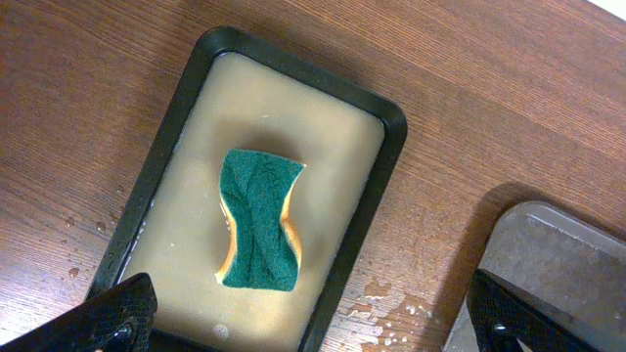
The estimated depth of the green sponge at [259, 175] from the camera is 26.4 centimetres.
To point right at the small black tray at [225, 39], I need to shift 7.5 centimetres left and 5.9 centimetres up.
To be level with the small black tray, the gripper must still advance 22.0 centimetres.
